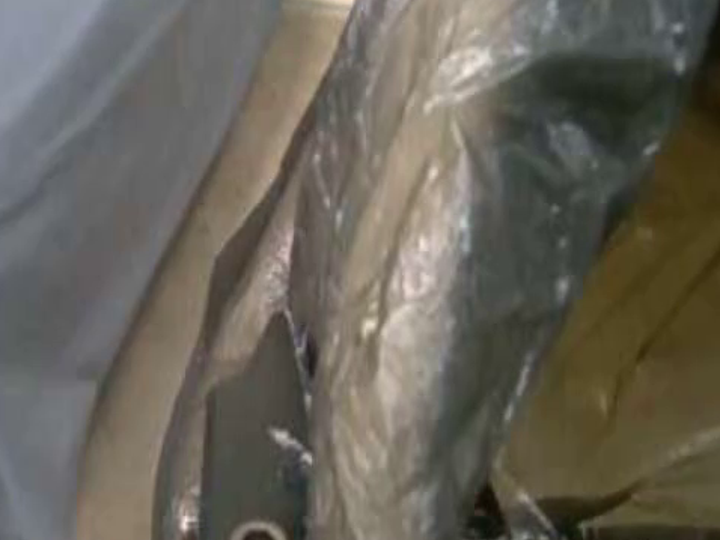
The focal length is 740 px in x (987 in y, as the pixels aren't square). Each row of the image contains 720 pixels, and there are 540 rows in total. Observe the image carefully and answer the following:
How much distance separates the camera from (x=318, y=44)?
1052 millimetres

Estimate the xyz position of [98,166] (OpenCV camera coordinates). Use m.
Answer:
(-0.179, -0.054, 0.497)

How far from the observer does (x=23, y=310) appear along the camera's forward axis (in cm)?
42.6

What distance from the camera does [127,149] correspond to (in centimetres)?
53.8

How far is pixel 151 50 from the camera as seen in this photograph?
0.557 metres

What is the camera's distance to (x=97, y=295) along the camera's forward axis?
51.6 centimetres

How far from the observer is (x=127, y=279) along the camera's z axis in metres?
0.562

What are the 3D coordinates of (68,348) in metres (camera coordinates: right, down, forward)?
(-0.198, 0.040, 0.482)

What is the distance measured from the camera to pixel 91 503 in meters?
0.601

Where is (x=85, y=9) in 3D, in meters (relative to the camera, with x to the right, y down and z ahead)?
(-0.187, -0.134, 0.496)

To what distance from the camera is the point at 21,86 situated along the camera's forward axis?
44.1 cm

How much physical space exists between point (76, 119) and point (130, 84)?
0.225ft

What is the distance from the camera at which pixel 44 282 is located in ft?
1.463
